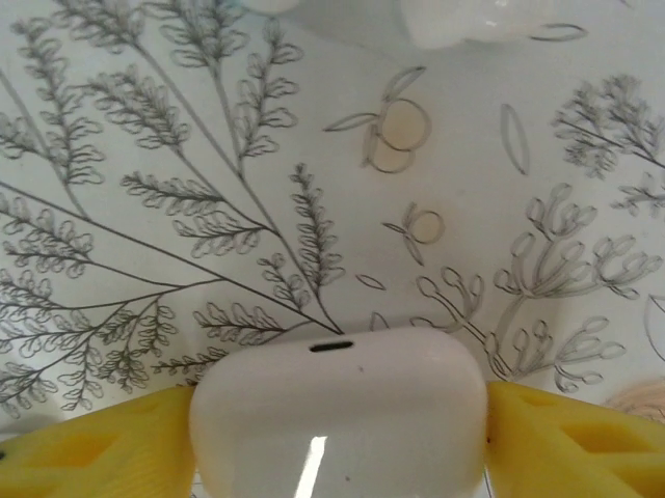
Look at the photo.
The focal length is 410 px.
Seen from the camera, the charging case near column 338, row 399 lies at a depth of 7.2 cm.
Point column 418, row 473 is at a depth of 7.5 cm.
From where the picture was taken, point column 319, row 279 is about 8.3 cm away.
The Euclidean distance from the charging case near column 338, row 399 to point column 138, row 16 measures 7.2 cm.
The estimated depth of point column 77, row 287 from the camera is 8.0 cm.
